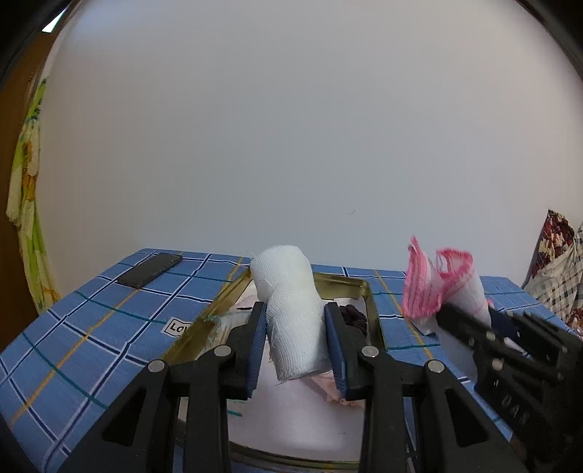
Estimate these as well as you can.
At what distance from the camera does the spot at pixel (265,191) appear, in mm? around 454 millimetres
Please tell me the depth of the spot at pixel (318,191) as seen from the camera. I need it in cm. around 44.9 centimetres
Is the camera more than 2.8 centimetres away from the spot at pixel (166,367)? yep
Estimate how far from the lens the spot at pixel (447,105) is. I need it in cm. around 35.4 centimetres
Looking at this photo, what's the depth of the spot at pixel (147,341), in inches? around 8.4 inches
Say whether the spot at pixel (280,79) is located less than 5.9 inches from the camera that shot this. nope
